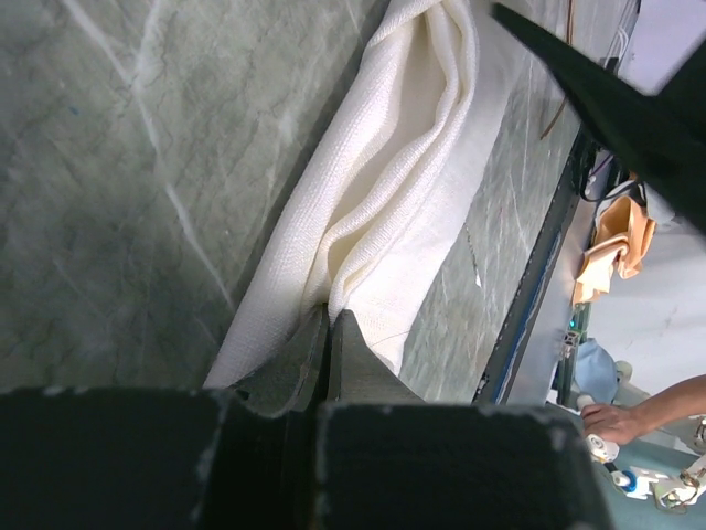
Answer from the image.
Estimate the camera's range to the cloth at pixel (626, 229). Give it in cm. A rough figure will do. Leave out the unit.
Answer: 82
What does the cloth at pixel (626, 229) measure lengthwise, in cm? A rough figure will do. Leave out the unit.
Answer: 20
